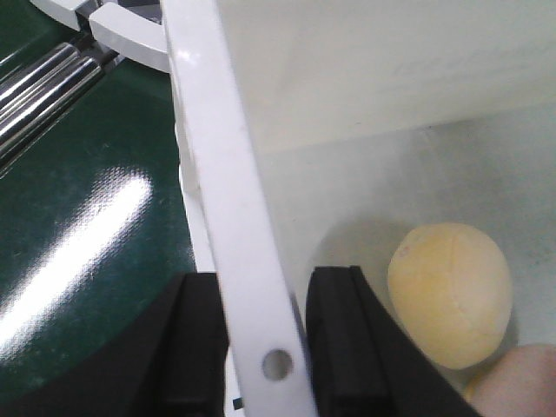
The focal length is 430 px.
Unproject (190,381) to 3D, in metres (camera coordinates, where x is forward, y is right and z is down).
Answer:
(0.073, -0.013, 0.033)

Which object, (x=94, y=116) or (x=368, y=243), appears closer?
(x=368, y=243)

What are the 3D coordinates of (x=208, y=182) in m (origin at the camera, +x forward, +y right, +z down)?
(0.095, -0.013, -0.001)

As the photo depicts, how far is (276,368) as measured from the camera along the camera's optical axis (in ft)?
0.259

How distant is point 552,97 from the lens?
377 millimetres

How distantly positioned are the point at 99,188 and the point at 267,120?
0.691ft

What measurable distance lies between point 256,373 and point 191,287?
26mm

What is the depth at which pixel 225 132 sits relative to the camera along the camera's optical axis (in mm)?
100

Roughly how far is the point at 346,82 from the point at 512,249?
0.202 meters

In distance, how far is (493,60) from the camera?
0.909ft

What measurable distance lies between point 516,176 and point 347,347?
13.92 inches

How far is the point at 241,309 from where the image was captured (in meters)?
0.083

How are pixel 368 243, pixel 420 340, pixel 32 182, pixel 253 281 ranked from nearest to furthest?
pixel 253 281 → pixel 420 340 → pixel 368 243 → pixel 32 182

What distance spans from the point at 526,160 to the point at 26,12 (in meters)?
0.547

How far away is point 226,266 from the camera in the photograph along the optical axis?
87 millimetres

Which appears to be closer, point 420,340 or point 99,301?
point 420,340

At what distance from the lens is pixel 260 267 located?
0.286ft

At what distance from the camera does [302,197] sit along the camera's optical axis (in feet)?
1.108

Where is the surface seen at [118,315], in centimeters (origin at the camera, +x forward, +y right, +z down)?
(36.0, -12.5, 10.7)

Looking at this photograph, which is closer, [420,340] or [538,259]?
[420,340]

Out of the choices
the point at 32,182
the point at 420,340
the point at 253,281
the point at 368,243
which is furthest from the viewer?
the point at 32,182

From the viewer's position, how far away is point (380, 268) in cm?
31.2

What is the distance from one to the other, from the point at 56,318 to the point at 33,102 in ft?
0.726
